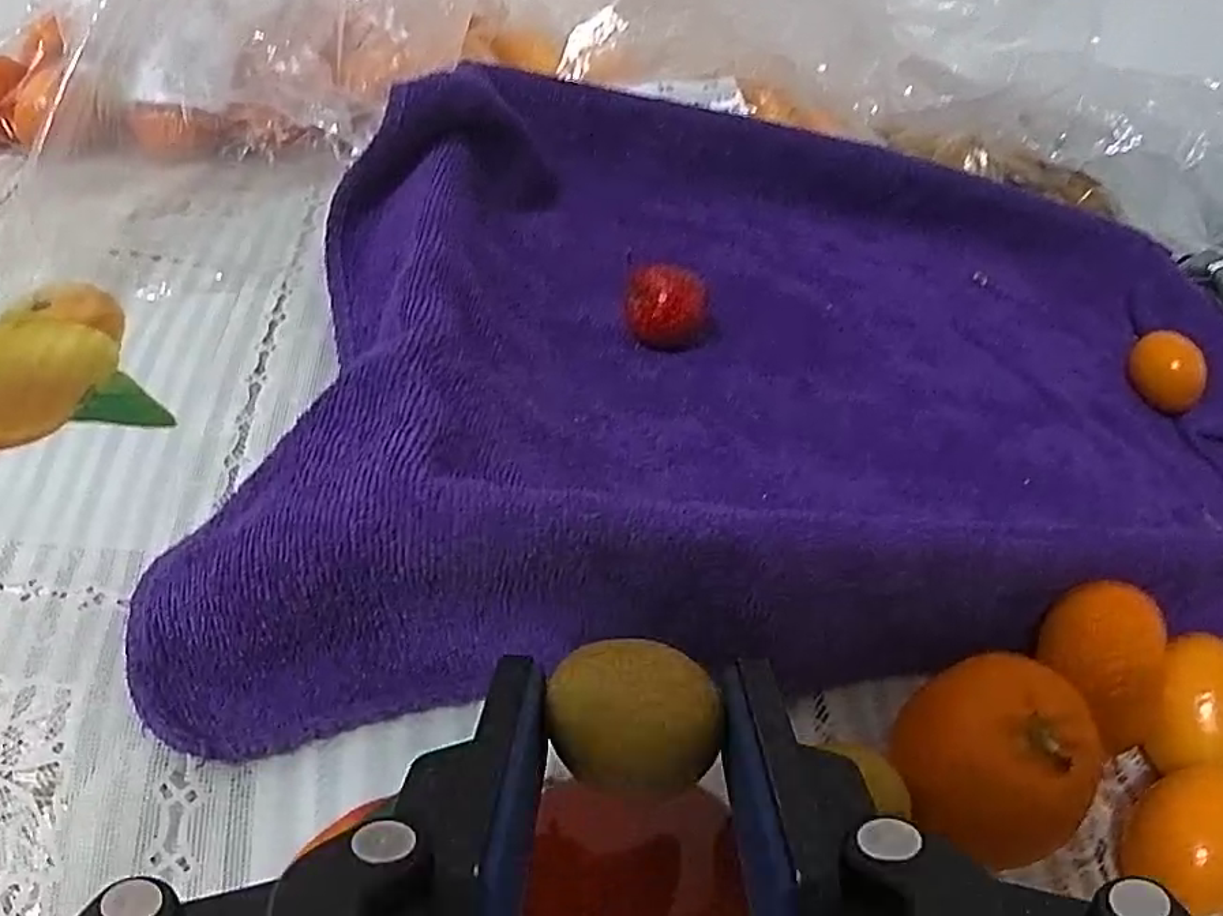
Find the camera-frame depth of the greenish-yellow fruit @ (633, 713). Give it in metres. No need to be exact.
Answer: approximately 0.11 metres
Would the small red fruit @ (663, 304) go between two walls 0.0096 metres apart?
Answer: no
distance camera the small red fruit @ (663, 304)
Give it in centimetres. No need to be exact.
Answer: approximately 22 centimetres
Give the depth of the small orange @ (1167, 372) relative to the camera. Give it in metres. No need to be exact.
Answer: approximately 0.27 metres
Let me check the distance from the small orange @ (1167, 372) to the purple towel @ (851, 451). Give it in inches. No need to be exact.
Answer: approximately 6 inches
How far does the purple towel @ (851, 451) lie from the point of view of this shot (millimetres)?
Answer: approximately 217 millimetres
